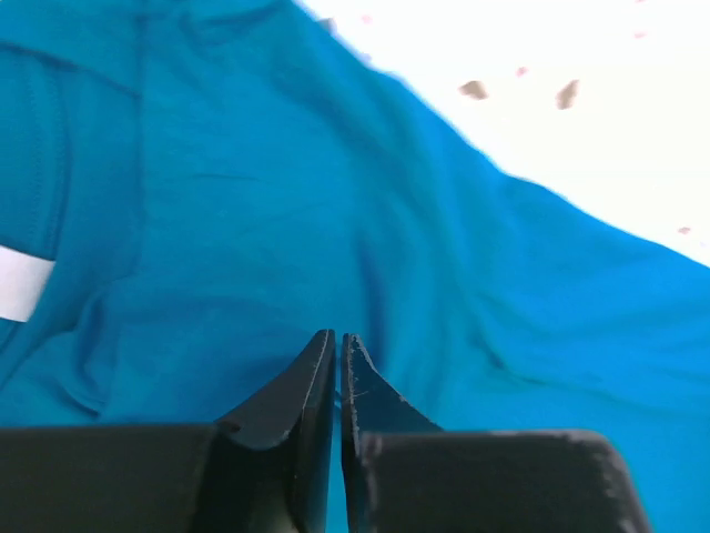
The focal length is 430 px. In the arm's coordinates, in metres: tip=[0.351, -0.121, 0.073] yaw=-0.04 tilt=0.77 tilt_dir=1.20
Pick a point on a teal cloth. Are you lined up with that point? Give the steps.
Teal cloth: at (235, 191)
Spot straight below the gripper: (305, 307)
Error right in the picture ~ -0.031 m
Error up in the picture ~ 0.053 m
Picture right, in the arm's axes = (cos(yaw), sin(yaw)) = (cos(-0.04), sin(-0.04)) = (0.999, -0.040)
Picture up, in the arm's axes = (-sin(yaw), cos(yaw)) = (0.040, 0.999)
Move = error right * picture right + error up * picture up = -0.031 * (0.999, -0.040) + 0.053 * (0.040, 0.999) = (-0.029, 0.054) m
New position = tip + move = (0.351, -0.121) + (-0.029, 0.054) = (0.322, -0.067) m
Length of the move = sqrt((-0.029)**2 + 0.054**2) = 0.061 m
Lined up (within 0.02 m)? 0.061 >= 0.02, so no
